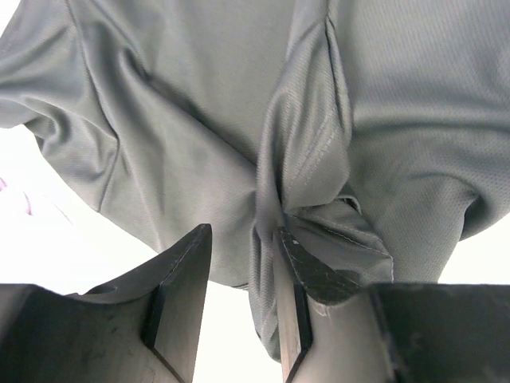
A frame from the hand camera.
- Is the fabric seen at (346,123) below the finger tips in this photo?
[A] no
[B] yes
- A
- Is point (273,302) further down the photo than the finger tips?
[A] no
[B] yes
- B
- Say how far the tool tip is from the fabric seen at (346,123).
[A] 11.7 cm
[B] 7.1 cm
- B
